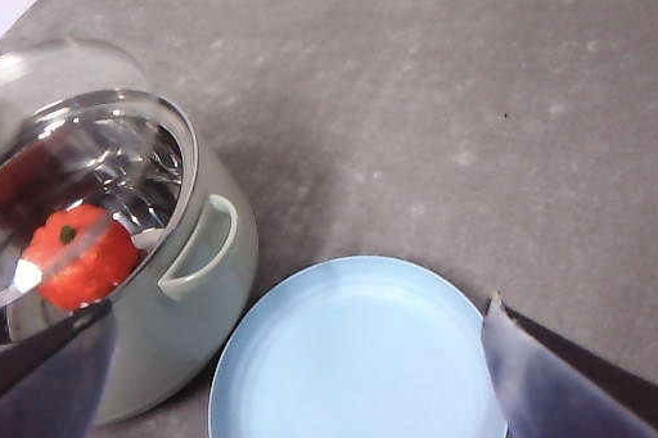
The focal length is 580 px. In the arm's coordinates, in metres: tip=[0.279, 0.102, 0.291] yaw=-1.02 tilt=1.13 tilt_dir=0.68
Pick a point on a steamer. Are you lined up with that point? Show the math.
Steamer: at (207, 283)
Spot straight below the gripper: below the image
Offset right in the image ≈ -0.112 m
Offset up in the image ≈ 0.148 m
Image right, in the arm's axes = (cos(yaw), sin(yaw)) = (cos(-1.02), sin(-1.02)) = (0.523, -0.852)
Image up, in the arm's axes = (-sin(yaw), cos(yaw)) = (0.852, 0.523)
Move = offset right * image right + offset up * image up = -0.112 * (0.523, -0.852) + 0.148 * (0.852, 0.523) = (0.068, 0.173) m
Goal = tip + move = (0.279, 0.102) + (0.068, 0.173) = (0.347, 0.275) m
Length of the move = sqrt(0.068^2 + 0.173^2) = 0.186 m
Lined up (within 0.02 m)? 0.186 >= 0.02, so no
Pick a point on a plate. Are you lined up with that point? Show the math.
Plate: at (355, 389)
Spot straight below the gripper: below the image
Offset right in the image ≈ -0.030 m
Offset up in the image ≈ 0.104 m
Image right, in the arm's axes = (cos(yaw), sin(yaw)) = (cos(-1.02), sin(-1.02)) = (0.523, -0.852)
Image up, in the arm's axes = (-sin(yaw), cos(yaw)) = (0.852, 0.523)
Move = offset right * image right + offset up * image up = -0.030 * (0.523, -0.852) + 0.104 * (0.852, 0.523) = (0.073, 0.080) m
Goal = tip + move = (0.279, 0.102) + (0.073, 0.080) = (0.352, 0.182) m
Length of the move = sqrt(0.073^2 + 0.080^2) = 0.108 m
Lined up (within 0.02 m)? 0.108 >= 0.02, so no
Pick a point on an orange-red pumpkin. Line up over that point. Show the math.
Orange-red pumpkin: at (82, 260)
Spot straight below the gripper: below the image
Offset right in the image ≈ -0.209 m
Offset up in the image ≈ 0.181 m
Image right, in the arm's axes = (cos(yaw), sin(yaw)) = (cos(-1.02), sin(-1.02)) = (0.523, -0.852)
Image up, in the arm's axes = (-sin(yaw), cos(yaw)) = (0.852, 0.523)
Move = offset right * image right + offset up * image up = -0.209 * (0.523, -0.852) + 0.181 * (0.852, 0.523) = (0.045, 0.273) m
Goal = tip + move = (0.279, 0.102) + (0.045, 0.273) = (0.324, 0.375) m
Length of the move = sqrt(0.045^2 + 0.273^2) = 0.277 m
Lined up before moving (within 0.02 m)? 0.277 >= 0.02, so no
